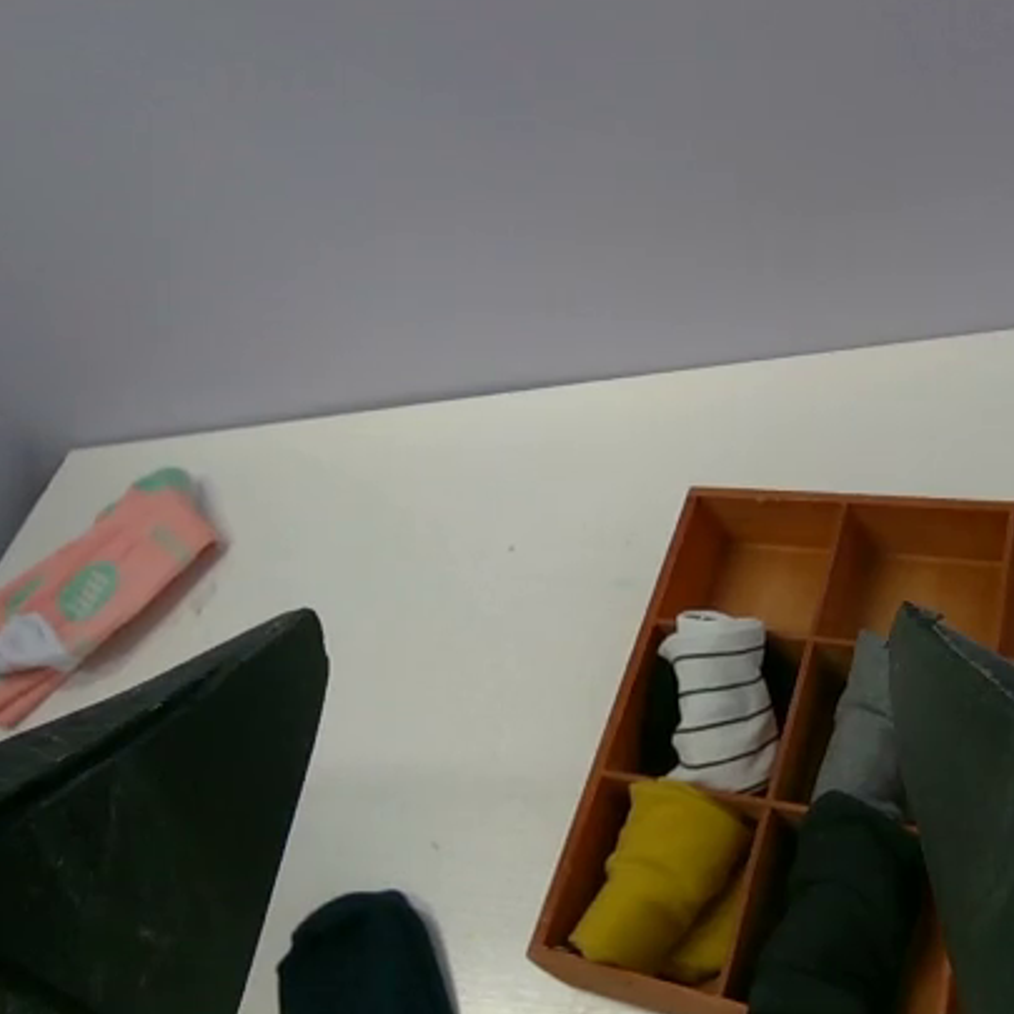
Query: Could a parallel gripper set to 22 millimetres close around the mustard sock at [679, 845]? (yes/no)
Result: No
Query: Longest side of the mustard sock at [679, 845] — how long in mm? Roughly is fine. Reply in plain English.
Result: The estimated length of the mustard sock at [679, 845] is 78 millimetres.
